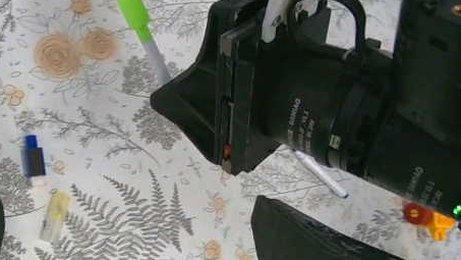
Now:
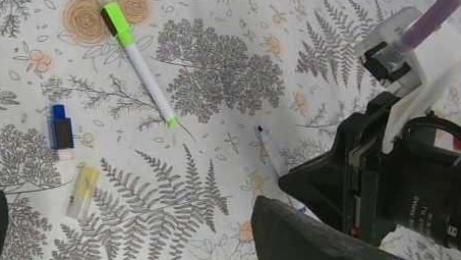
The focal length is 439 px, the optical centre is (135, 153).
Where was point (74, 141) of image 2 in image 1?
[46, 169]
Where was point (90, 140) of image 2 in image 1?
[61, 167]
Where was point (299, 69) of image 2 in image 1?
hidden
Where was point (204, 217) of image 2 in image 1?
[170, 238]
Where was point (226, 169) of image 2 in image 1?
[190, 192]
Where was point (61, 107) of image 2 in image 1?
[33, 137]
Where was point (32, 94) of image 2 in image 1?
[6, 125]
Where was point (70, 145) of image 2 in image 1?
[43, 172]
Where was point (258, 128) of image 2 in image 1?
hidden
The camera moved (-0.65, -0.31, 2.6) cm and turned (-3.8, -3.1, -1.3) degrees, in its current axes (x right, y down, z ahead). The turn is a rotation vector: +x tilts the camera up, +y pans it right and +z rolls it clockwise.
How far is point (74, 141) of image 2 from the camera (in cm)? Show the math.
In image 1: (46, 169)
Lens distortion: small
Without the rotation = (46, 169) rotated by (3.8, 3.1, 1.3) degrees = (70, 138)
Parallax in x = 70 - 74 = -4 px, too small to triangulate
Estimated depth ≈ 32.9 cm
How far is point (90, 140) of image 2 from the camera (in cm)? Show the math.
In image 1: (61, 167)
Lens distortion: small
Without the rotation = (61, 167) rotated by (3.8, 3.1, 1.3) degrees = (85, 136)
Parallax in x = 85 - 90 = -5 px, too small to triangulate
Estimated depth ≈ 33.4 cm
